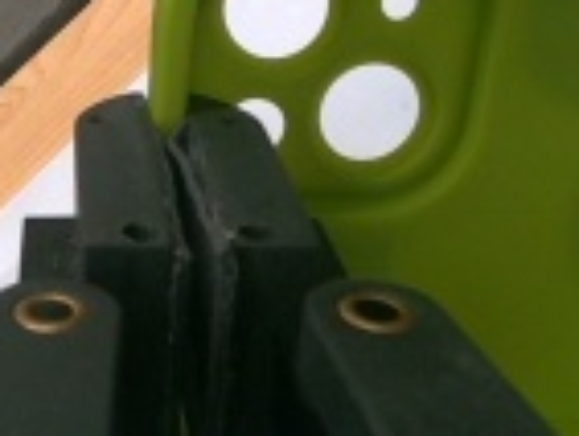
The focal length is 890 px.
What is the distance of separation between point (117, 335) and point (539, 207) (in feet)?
0.216

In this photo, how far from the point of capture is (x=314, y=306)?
75 millimetres

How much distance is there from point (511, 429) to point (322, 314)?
16 millimetres

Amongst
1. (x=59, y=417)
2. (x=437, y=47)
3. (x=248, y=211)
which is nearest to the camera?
(x=59, y=417)

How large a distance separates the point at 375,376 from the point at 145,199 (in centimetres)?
2.9

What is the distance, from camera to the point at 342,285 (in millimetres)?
78

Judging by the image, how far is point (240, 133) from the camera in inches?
3.80

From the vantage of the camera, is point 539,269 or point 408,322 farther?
point 539,269

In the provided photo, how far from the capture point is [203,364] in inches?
3.25

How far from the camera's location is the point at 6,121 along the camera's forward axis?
18.30 inches

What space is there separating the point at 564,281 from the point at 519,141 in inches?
0.90

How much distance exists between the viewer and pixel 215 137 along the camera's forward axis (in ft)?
0.312

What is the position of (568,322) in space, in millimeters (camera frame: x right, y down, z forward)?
(35, 13, 130)

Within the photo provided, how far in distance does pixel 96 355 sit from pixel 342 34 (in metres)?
0.051

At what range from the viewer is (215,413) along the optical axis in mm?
83

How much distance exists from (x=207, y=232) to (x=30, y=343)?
0.021 meters

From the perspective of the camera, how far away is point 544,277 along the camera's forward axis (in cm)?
12.5

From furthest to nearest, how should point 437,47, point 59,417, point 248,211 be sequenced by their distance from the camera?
point 437,47, point 248,211, point 59,417

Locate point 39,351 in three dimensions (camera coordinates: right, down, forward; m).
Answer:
(-0.019, 0.010, 0.066)

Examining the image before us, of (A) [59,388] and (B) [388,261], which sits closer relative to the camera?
(A) [59,388]

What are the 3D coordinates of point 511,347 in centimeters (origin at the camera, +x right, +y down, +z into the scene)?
(2.8, 1.7, 13.1)

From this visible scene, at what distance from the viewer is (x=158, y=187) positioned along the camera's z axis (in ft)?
0.289
